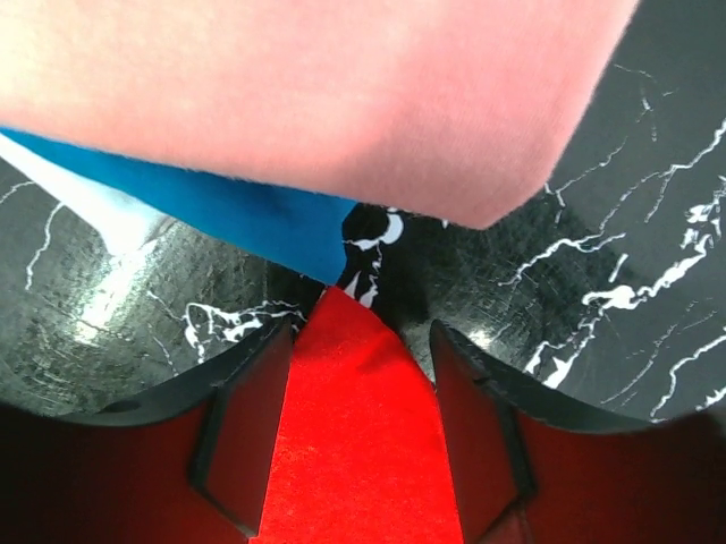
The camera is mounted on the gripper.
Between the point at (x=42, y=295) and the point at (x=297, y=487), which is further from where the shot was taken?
point at (x=297, y=487)
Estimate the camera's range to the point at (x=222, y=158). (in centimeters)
6.4
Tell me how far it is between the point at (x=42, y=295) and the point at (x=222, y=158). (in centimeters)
11.4
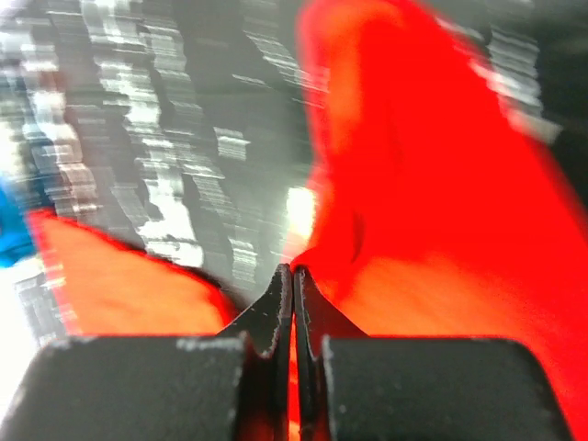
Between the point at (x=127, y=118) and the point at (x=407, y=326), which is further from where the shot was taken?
point at (x=127, y=118)
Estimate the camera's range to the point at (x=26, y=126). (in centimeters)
36.8
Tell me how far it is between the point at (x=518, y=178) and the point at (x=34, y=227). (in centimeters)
50.0
